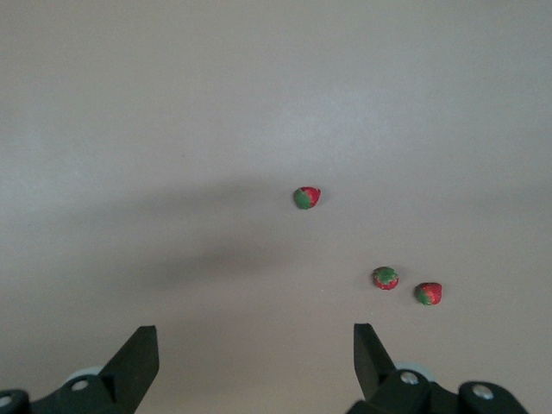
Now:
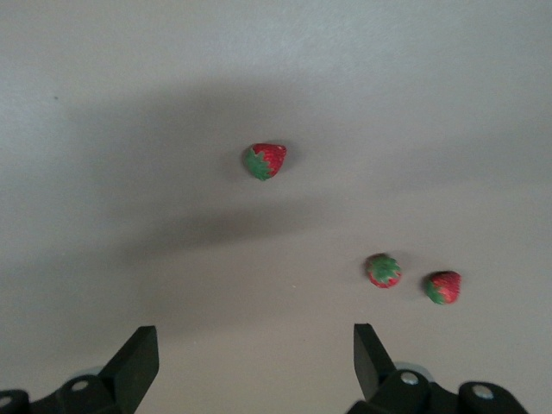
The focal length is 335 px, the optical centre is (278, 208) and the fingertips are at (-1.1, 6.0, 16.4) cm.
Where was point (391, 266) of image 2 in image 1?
[391, 272]
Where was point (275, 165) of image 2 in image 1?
[315, 199]
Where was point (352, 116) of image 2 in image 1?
[364, 171]
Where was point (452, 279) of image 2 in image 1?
[436, 286]
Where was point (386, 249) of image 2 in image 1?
[388, 264]
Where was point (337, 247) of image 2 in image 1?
[352, 260]
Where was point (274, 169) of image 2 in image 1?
[314, 202]
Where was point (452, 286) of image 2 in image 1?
[436, 290]
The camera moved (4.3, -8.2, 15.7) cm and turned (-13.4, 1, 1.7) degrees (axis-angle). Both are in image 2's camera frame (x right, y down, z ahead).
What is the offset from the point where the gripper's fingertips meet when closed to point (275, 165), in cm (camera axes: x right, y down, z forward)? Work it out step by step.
Match in image 1: (315, 199)
Lens distortion: small
With the camera's turn undone = (315, 199) rotated by (13.4, -1, -1.7) degrees = (309, 118)
Parallax in y = 118 - 165 = -47 px
Pixels from centre = 118 - 208 = -90 px
Depth = (focal length * move down - pixels from centre * move ahead) / parallax = (335 * (-8.2) - (-90) * 15.7) / (-47) = (-2747 - (-1413)) / (-47) = -1334 / (-47) = 28.4 cm
Right of the camera = (x - centre x) * depth / focal length = (275 - 278) * 28.4 / 335 = -0.3 cm
Down from the camera = (y - centre y) * depth / focal length = (165 - 208) * 28.4 / 335 = -3.6 cm
Offset = (right, down, depth) - fingertips = (-0.3, -3.6, 28.4) - (-1.1, 6.0, 16.4) = (0.8, -9.6, 12.0) cm
Between the fingers? no
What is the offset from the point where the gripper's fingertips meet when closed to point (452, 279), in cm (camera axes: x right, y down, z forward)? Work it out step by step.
Match in image 1: (436, 286)
Lens distortion: small
With the camera's turn undone = (436, 286) rotated by (13.4, -1, -1.7) degrees = (426, 202)
Parallax in y = 202 - 279 = -77 px
Pixels from centre = 202 - 208 = -6 px
Depth = (focal length * move down - pixels from centre * move ahead) / parallax = (335 * (-8.2) - (-6) * 15.7) / (-77) = (-2747 - (-94.2)) / (-77) = -2652.8 / (-77) = 34.5 cm
Right of the camera: about 18.1 cm
Down from the camera: about 7.4 cm
Offset = (right, down, depth) - fingertips = (18.1, 7.4, 34.5) - (-1.1, 6.0, 16.4) = (19.2, 1.4, 18.1) cm
Between the fingers? no
